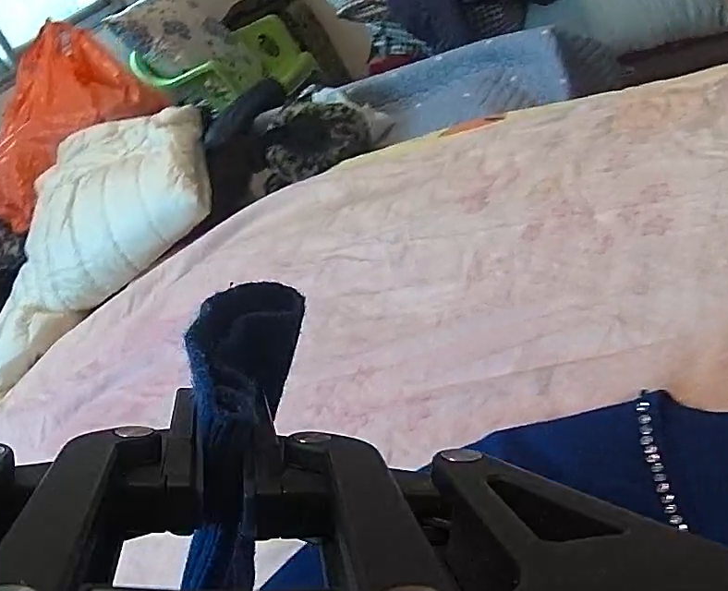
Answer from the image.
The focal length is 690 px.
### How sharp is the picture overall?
Slightly soft and grainy

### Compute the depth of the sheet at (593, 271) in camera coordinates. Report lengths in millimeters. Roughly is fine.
Relative to the camera, the sheet at (593, 271) sits at a depth of 478 millimeters.

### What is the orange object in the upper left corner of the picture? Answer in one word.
Bag

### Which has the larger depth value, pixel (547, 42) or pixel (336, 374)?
Depth comparison of pixel (547, 42) and pixel (336, 374): the farther is pixel (547, 42).

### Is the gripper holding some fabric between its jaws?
Yes, the gripper has fabric pinched between its jaws.

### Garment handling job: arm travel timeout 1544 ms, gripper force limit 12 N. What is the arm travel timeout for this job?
The arm travel timeout is 1544 ms.

